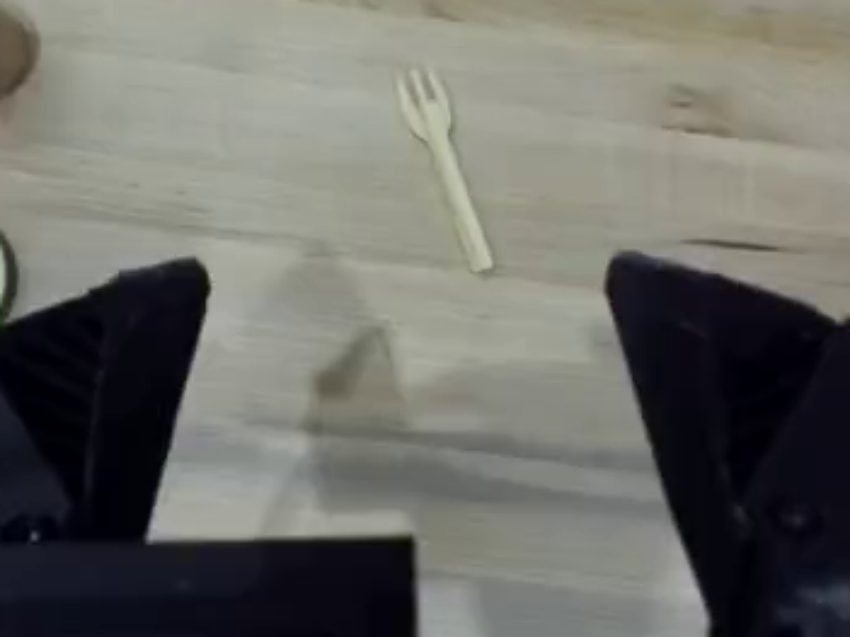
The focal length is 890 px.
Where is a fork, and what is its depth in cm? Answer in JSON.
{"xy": [441, 168], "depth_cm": 46.3}
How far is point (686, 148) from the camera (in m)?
0.473
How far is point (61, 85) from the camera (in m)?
0.470
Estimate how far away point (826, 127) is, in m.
0.478
